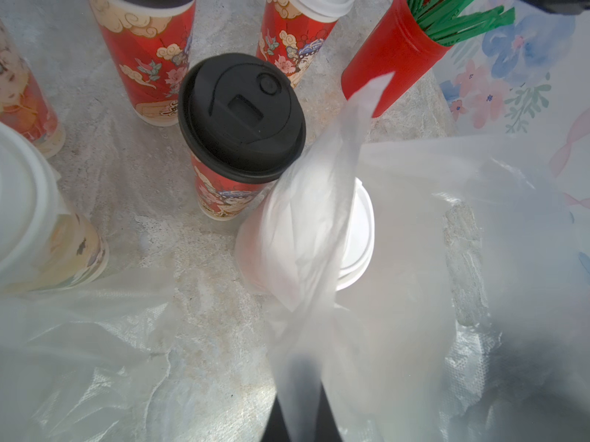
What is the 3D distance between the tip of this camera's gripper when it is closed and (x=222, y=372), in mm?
235

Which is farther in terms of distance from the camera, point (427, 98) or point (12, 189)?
point (427, 98)

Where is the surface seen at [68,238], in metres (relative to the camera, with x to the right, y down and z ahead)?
(-0.140, 0.010, 0.159)

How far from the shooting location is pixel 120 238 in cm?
27.5

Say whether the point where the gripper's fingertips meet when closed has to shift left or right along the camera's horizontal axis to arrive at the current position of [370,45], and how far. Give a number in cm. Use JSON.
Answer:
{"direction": "right", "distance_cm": 11.6}

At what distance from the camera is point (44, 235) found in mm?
124

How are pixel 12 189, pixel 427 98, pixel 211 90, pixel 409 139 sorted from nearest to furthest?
pixel 12 189
pixel 211 90
pixel 409 139
pixel 427 98

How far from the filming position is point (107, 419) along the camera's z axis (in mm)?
239

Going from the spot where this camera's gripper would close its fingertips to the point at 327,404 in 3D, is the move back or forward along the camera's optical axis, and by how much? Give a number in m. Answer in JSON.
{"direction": "back", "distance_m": 0.027}

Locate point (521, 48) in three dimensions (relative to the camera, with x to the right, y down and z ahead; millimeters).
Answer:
(460, -326, 486)

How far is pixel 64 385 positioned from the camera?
23.4 centimetres

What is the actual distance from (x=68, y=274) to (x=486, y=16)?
0.489 meters

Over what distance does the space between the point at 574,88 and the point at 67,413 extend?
33.42 inches

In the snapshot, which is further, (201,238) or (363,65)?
(363,65)

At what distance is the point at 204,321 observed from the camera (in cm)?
28.8

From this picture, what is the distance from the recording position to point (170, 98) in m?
0.276

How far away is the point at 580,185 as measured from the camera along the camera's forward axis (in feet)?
1.523

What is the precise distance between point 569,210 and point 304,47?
61.6cm

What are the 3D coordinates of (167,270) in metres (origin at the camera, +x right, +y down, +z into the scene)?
(-0.142, 0.052, 0.285)

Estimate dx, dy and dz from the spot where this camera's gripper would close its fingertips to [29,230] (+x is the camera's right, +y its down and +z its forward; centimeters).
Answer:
(-12.5, -4.8, 2.4)

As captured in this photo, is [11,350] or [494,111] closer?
[11,350]

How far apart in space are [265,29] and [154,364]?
363 millimetres

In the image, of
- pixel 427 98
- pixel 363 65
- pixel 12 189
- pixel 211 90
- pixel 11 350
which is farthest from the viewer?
pixel 427 98

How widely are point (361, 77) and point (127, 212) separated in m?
0.394

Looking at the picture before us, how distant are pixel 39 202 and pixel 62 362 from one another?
198mm

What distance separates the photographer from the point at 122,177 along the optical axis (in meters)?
0.289

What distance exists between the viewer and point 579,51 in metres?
0.424
